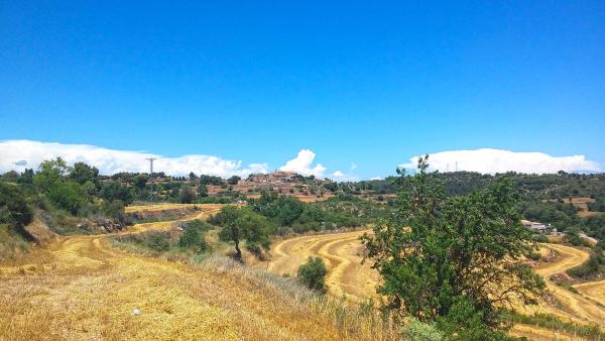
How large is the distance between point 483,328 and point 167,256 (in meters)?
17.4

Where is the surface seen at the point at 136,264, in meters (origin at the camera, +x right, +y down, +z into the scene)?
(-7.84, 4.46, 19.03)

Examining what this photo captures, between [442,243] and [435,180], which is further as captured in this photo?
[435,180]

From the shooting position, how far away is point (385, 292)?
54.7 feet

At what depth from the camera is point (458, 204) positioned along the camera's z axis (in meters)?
17.4

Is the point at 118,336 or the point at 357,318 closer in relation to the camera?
the point at 118,336

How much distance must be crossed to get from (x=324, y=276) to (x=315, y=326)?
30.7 meters

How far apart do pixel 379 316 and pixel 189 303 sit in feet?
24.1

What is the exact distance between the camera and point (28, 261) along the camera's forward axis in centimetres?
2036

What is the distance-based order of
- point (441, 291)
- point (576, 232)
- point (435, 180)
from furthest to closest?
point (576, 232) > point (435, 180) > point (441, 291)

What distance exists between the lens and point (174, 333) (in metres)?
9.60

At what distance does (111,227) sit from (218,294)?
130 feet

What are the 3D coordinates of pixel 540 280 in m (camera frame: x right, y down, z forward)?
(9.57, 4.43, 16.16)

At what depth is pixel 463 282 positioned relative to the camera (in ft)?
54.6

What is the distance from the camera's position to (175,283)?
14.3 meters

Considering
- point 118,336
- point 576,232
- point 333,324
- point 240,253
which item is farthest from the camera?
point 576,232

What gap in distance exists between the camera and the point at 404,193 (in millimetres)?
19422

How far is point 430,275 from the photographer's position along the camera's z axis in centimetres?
1551

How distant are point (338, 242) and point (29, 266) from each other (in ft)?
180

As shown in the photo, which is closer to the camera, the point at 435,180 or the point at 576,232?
the point at 435,180

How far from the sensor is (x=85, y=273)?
17188 mm

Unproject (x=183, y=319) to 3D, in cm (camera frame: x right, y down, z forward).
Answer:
(-309, 384, 1041)

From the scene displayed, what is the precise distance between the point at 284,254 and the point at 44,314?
4777 centimetres
